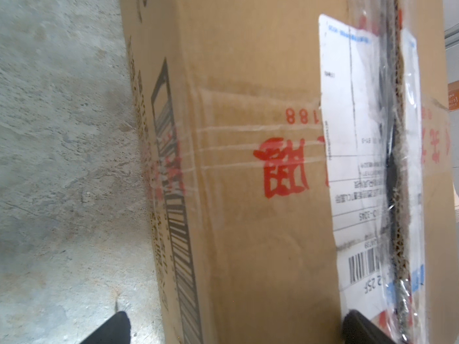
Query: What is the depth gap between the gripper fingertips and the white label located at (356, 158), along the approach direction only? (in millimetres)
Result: 32 mm
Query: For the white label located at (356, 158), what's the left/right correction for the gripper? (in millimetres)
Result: right 55 mm
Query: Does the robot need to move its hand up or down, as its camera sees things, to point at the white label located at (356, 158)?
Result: up
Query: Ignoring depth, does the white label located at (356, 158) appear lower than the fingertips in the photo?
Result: no
